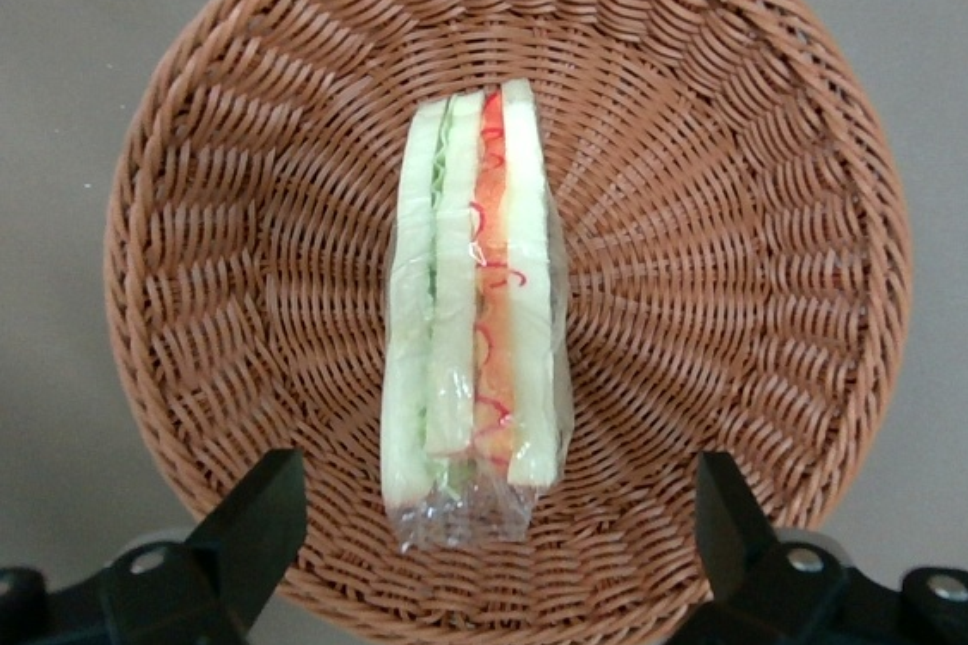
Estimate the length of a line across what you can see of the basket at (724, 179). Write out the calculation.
Actual span ≈ 29.1 cm
Opposite edges: (105, 264), (908, 264)
Span in pixels = 908 - 105 = 803 px
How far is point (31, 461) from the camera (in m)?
0.307
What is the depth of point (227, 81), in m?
0.242
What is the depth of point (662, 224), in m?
0.278
